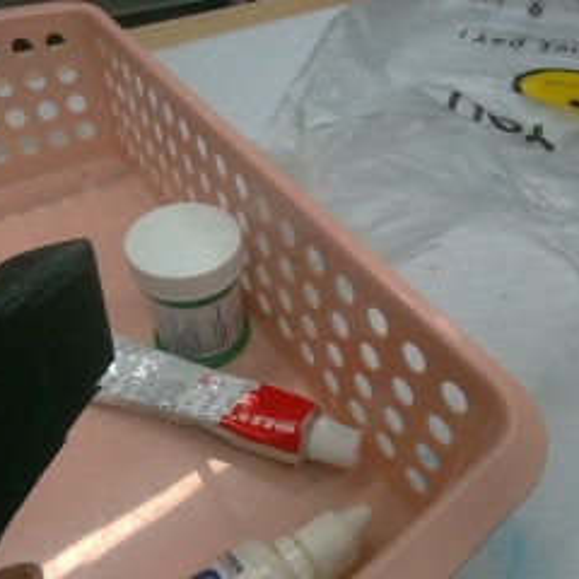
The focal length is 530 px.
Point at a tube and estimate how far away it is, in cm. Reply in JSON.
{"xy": [155, 384], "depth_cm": 19.0}
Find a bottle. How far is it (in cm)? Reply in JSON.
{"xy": [312, 553], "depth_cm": 14.7}
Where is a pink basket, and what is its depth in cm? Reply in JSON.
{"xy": [80, 141], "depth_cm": 28.7}
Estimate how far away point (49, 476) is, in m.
0.18
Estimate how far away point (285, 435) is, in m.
0.18
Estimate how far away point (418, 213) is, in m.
0.29
